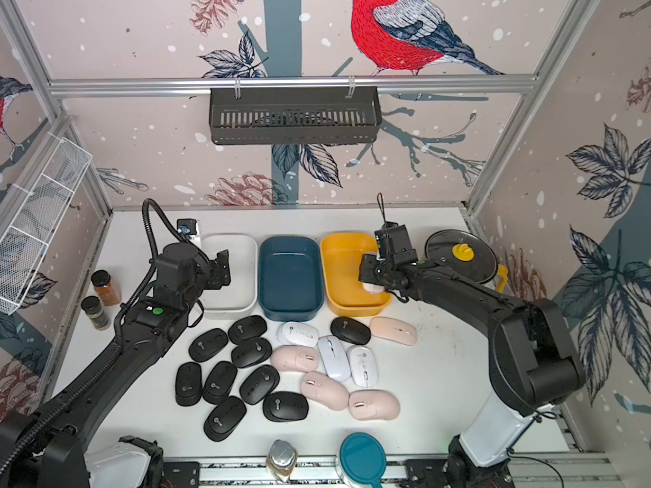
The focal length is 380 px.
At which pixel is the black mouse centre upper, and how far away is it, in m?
(253, 351), 0.896 m
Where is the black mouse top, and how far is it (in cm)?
(247, 328), 94.0 cm
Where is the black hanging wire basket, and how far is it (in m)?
(277, 116), 1.065 m
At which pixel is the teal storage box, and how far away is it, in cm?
(290, 269), 107.6 cm
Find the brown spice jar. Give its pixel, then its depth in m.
(108, 291), 0.967 m
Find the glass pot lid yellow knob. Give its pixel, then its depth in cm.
(457, 254), 94.1 cm
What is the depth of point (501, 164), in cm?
111.3
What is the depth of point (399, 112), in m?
1.034
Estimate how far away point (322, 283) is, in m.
0.963
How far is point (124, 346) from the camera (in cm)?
53.2
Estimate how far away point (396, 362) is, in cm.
90.8
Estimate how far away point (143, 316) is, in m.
0.589
